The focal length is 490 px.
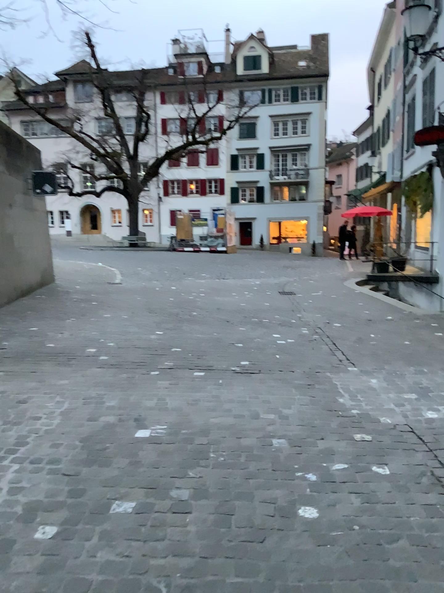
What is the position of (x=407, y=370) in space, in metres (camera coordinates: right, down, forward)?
(1.79, 0.77, 4.71)

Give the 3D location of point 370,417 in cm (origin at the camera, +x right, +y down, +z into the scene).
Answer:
(109, 93, 358)

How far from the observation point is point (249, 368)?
478 cm

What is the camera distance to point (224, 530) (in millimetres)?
2184

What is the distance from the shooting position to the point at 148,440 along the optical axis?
311 centimetres

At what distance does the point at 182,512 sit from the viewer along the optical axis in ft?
7.59

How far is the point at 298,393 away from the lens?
13.3 ft

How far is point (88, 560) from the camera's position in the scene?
6.44 feet

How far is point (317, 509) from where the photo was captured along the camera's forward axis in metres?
2.37

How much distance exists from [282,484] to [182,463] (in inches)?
22.9

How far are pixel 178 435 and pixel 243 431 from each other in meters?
0.44

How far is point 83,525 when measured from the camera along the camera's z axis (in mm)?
2189

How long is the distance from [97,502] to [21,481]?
485 mm

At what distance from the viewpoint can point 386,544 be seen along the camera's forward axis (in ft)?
6.92

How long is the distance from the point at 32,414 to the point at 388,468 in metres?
2.42

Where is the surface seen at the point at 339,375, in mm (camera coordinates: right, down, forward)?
(1115, 798, 4594)
